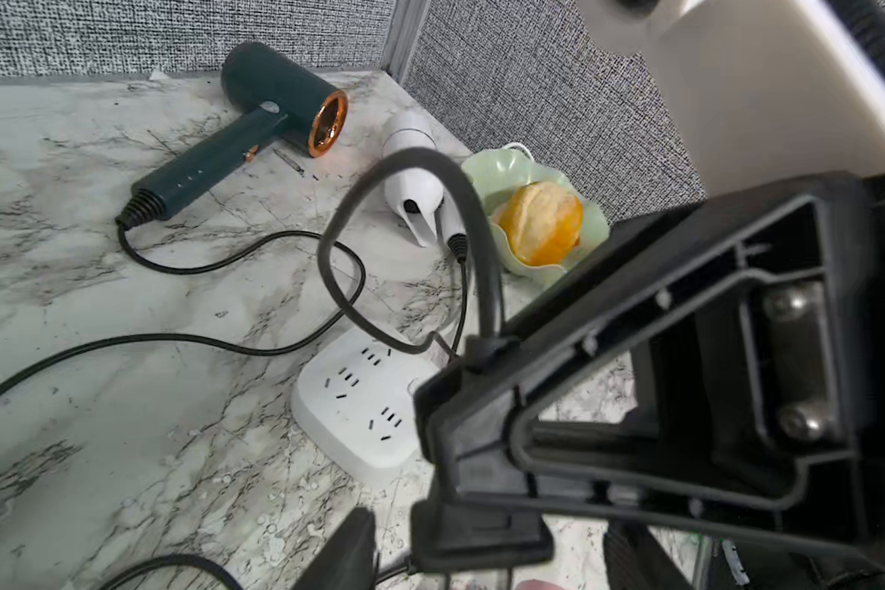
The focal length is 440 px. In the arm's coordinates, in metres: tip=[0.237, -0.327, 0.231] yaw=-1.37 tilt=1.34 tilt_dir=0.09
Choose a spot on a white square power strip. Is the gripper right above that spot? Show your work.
White square power strip: at (355, 389)
Spot straight below the gripper: below the picture
Gap right in the picture ≈ -0.010 m
Gap up in the picture ≈ 0.144 m
Picture right, in the arm's axes = (cos(yaw), sin(yaw)) = (cos(-1.37), sin(-1.37)) = (0.199, -0.980)
Picture up, in the arm's axes = (-sin(yaw), cos(yaw)) = (0.980, 0.199)
Move = gap right × picture right + gap up × picture up = -0.010 × (0.199, -0.980) + 0.144 × (0.980, 0.199) = (0.139, 0.038) m
Goal = tip + move = (0.237, -0.327) + (0.139, 0.038) = (0.376, -0.289) m
Distance to move = √(0.139² + 0.038²) = 0.144 m
Lined up (within 0.02 m)? 0.144 ≥ 0.02, so no
